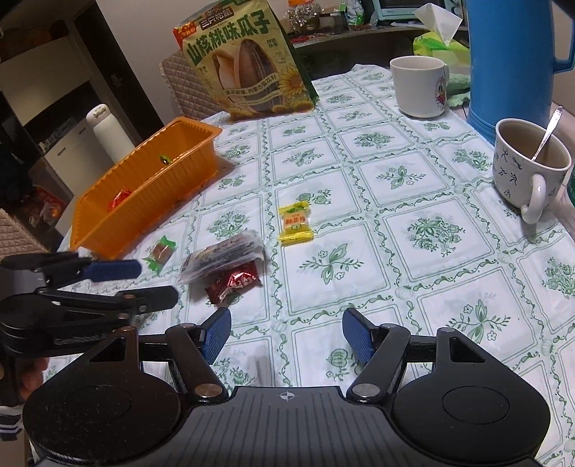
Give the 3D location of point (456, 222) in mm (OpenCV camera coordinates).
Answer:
(156, -24, 213)

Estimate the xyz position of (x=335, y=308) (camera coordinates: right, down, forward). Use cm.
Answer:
(3.8, 4.7, 20.4)

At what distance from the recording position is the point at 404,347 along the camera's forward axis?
2.95 inches

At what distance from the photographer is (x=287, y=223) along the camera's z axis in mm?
262

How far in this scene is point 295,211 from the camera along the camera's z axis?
10.55 inches

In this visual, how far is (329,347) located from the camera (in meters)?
0.186

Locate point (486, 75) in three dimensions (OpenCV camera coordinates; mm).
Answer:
(247, -214, 211)

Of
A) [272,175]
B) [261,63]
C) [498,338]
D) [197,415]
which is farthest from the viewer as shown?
[261,63]

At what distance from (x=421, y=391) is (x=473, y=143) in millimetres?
343

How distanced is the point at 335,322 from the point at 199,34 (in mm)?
489

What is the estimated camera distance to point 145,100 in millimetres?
2437

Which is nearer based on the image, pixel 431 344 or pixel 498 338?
pixel 431 344

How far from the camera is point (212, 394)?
0.180 ft

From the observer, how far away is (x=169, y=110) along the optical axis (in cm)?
125.9

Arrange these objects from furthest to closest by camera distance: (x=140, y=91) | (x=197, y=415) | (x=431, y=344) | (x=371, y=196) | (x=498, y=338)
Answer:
1. (x=140, y=91)
2. (x=371, y=196)
3. (x=498, y=338)
4. (x=431, y=344)
5. (x=197, y=415)

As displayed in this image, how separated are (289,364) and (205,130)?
0.340m

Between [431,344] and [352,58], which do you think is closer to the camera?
[431,344]

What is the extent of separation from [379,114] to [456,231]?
0.255 m

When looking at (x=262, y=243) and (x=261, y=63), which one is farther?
(x=261, y=63)

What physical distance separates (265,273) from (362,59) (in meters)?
1.393

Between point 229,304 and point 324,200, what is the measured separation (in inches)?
5.68

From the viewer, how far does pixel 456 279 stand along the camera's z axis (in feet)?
0.600

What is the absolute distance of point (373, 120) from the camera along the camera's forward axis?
36.1 cm
